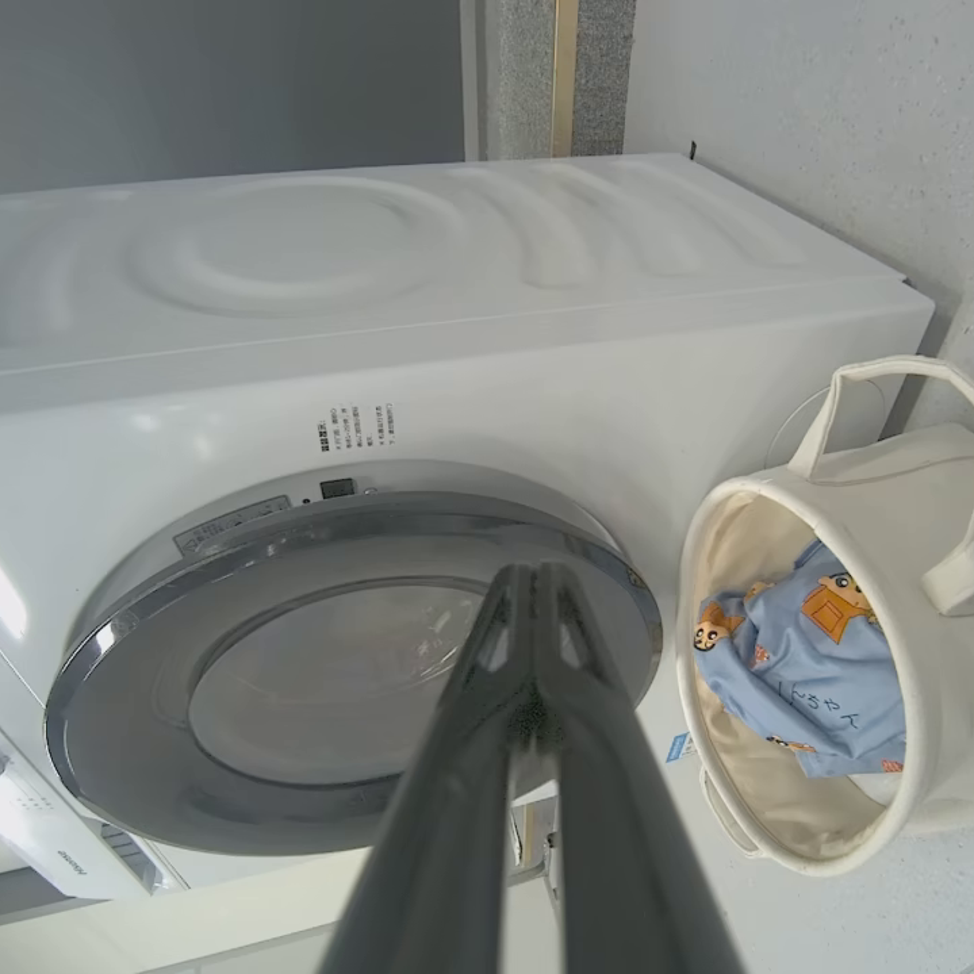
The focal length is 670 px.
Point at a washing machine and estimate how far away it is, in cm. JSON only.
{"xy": [127, 457], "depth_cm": 41.1}
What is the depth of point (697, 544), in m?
0.582
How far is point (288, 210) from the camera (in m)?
0.606
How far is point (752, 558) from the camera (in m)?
0.590
